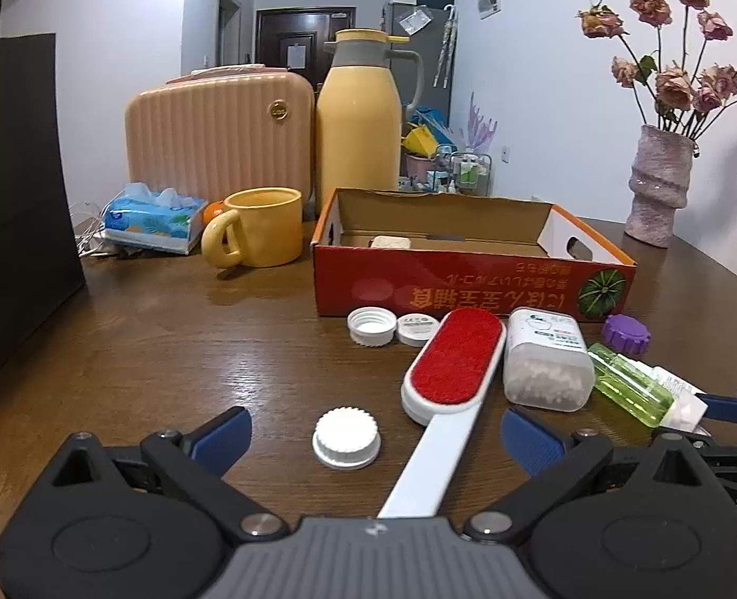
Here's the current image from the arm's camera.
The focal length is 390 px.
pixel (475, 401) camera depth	23.7 centimetres
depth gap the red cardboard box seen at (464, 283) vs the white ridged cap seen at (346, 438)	12.6 centimetres
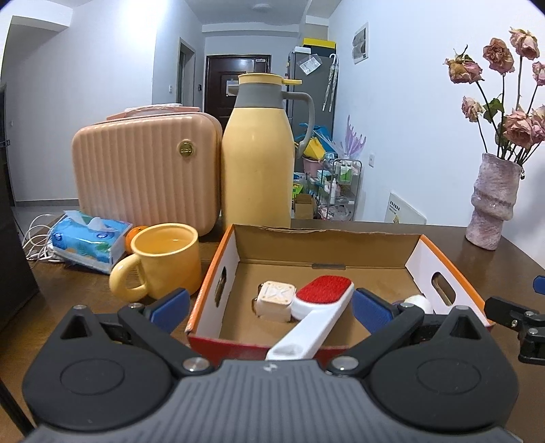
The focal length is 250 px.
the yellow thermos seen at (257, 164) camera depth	42.1 centimetres
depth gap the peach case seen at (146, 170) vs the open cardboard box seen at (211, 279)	13.8 centimetres
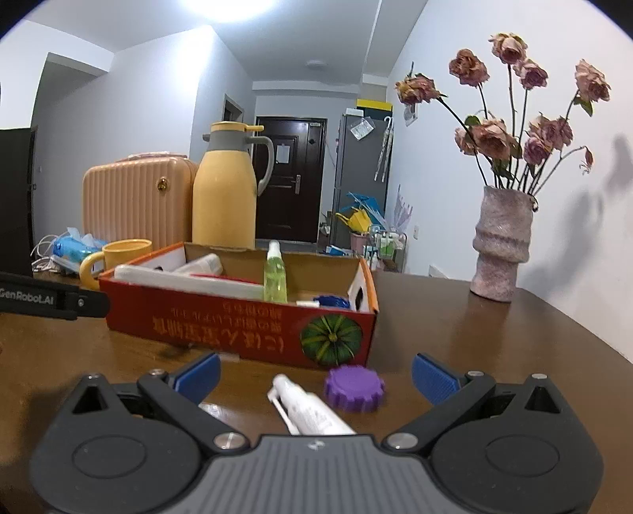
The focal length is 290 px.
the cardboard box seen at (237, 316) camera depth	27.8 centimetres
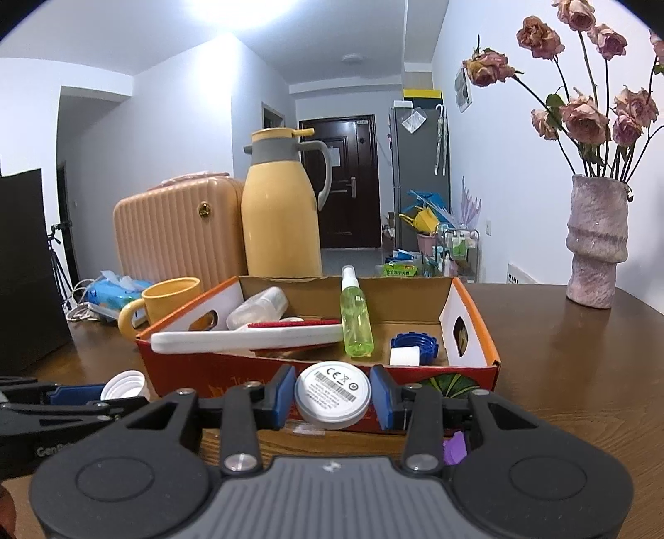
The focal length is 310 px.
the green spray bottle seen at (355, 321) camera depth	35.2 centimetres
